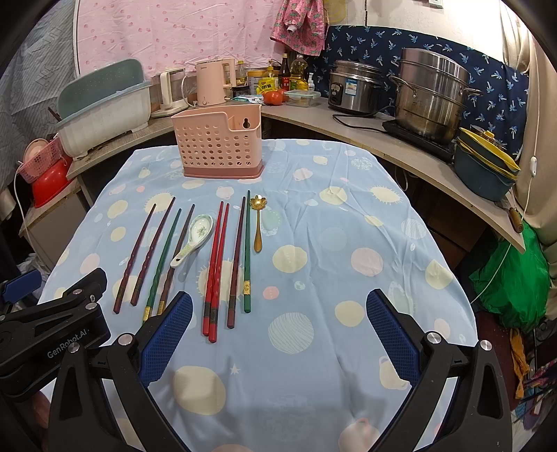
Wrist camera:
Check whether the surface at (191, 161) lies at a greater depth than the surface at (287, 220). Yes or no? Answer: yes
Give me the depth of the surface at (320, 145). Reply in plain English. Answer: The surface at (320, 145) appears at a camera distance of 52.8 cm.
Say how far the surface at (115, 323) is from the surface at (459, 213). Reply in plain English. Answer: A string stretched from the surface at (115, 323) to the surface at (459, 213) would measure 83.4 cm.
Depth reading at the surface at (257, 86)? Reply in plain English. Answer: The surface at (257, 86) has a depth from the camera of 94.3 cm.
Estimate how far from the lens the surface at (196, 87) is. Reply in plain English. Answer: The distance from the camera to the surface at (196, 87) is 87.3 cm.
